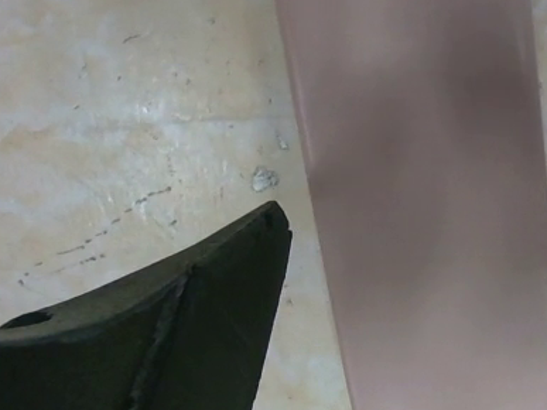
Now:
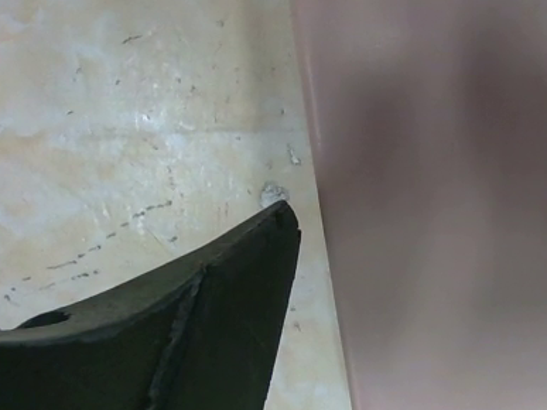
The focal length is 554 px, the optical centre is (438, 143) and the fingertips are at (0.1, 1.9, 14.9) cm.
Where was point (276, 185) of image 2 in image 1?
[266, 170]
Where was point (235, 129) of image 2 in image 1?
[227, 118]
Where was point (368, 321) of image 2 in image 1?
[358, 301]
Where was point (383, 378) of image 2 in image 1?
[374, 349]
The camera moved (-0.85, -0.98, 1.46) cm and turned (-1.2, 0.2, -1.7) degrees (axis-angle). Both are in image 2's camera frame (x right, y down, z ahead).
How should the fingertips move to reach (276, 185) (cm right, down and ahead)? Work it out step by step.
In image 1: (266, 170)
Lens distortion: small
With the camera's turn undone = (266, 170) rotated by (1.2, -0.2, 1.7) degrees = (263, 153)
Disparity in y = 153 - 185 = -32 px
Pixels from centre = 153 - 143 = 10 px
Depth = (focal length * move down - pixels from centre * move ahead) / disparity = (554 * (-0.98) - 10 * 1.46) / (-32) = (-542.92 - 14.6) / (-32) = -557.52 / (-32) = 17.4 cm
Right of the camera = (x - centre x) * depth / focal length = (276 - 438) * 17.4 / 554 = -5.1 cm
Down from the camera = (y - centre y) * depth / focal length = (185 - 143) * 17.4 / 554 = 1.3 cm
From the fingertips = (right, down, depth) - fingertips = (-5.1, 1.3, 17.4) - (0.1, 1.9, 14.9) = (-5.2, -0.6, 2.5) cm
Between the fingers? no
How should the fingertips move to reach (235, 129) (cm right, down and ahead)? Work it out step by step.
In image 1: (227, 118)
Lens distortion: small
With the camera's turn undone = (227, 118) rotated by (1.2, -0.2, 1.7) degrees = (226, 100)
Disparity in y = 100 - 129 = -29 px
Pixels from centre = 100 - 143 = -43 px
Depth = (focal length * move down - pixels from centre * move ahead) / disparity = (554 * (-0.98) - (-43) * 1.46) / (-29) = (-542.92 - (-62.78)) / (-29) = -480.14 / (-29) = 16.6 cm
Right of the camera = (x - centre x) * depth / focal length = (235 - 438) * 16.6 / 554 = -6.1 cm
Down from the camera = (y - centre y) * depth / focal length = (129 - 143) * 16.6 / 554 = -0.4 cm
From the fingertips = (right, down, depth) - fingertips = (-6.1, -0.4, 16.6) - (0.1, 1.9, 14.9) = (-6.2, -2.3, 1.7) cm
Between the fingers? no
